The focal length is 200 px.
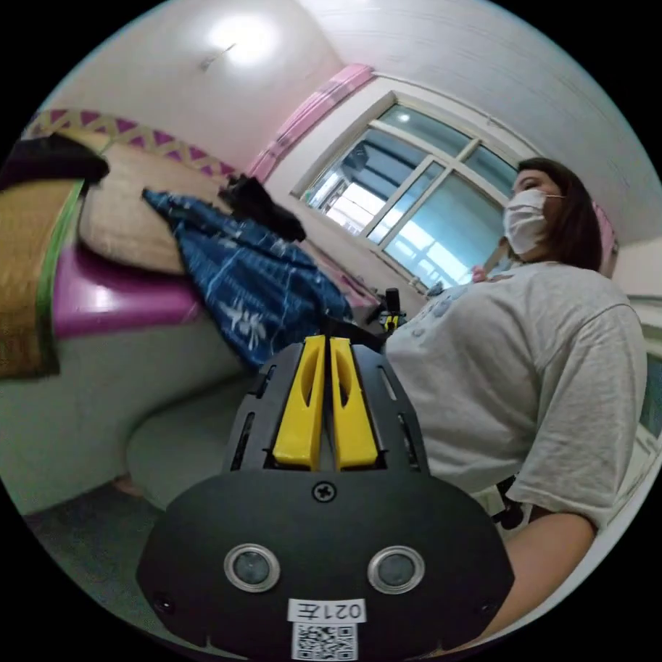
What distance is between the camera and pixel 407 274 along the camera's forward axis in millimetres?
1770

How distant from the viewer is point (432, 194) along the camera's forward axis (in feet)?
5.166

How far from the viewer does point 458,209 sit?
1.524 metres

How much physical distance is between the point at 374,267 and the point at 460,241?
0.880m

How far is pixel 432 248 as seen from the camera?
1689 mm

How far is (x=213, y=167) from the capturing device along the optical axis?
5.359 ft

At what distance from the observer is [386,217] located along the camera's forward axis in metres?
1.772

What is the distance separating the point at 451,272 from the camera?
166.9 cm

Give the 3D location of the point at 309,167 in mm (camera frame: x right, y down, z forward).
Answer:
(-231, -1755, 1781)

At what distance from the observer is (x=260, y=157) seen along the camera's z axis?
5.601ft

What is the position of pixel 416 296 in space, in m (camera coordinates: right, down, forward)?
(0.751, -0.301, 1.686)

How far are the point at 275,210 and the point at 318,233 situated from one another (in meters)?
1.090

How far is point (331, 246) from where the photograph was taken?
1826 millimetres

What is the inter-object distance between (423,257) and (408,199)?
59.7cm

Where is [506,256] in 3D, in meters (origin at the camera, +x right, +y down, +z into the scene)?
(1.619, -0.697, 1.392)
